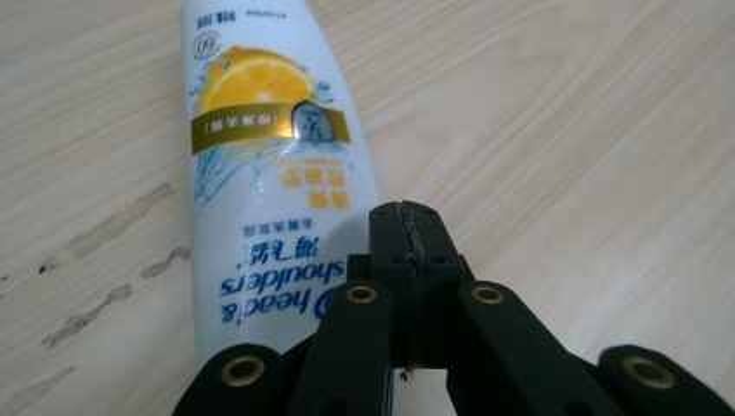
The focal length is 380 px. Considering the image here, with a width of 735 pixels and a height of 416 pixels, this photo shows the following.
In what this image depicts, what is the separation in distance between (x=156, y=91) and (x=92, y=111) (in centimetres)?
2.6

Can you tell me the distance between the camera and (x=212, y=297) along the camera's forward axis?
111 millimetres

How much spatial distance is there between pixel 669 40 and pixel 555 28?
0.062m

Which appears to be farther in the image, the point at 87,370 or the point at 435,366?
the point at 87,370

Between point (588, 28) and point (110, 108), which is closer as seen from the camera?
point (110, 108)

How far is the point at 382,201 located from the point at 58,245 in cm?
11.7

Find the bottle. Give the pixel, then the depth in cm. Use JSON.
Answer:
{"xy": [267, 200], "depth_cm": 11.5}

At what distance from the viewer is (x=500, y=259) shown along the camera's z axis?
14.3cm

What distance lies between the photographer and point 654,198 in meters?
0.159

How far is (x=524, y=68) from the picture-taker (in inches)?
7.11

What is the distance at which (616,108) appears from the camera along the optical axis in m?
0.176

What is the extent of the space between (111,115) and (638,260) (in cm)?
22.1

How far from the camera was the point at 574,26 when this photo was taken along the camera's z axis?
0.195 meters

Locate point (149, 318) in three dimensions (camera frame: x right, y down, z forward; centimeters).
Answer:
(-7.2, 3.7, 12.5)

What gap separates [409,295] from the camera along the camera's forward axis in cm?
7.8

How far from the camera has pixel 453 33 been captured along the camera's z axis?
0.607ft

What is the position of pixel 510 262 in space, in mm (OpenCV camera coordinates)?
(55, 21, 143)

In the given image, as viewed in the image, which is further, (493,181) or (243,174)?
(493,181)
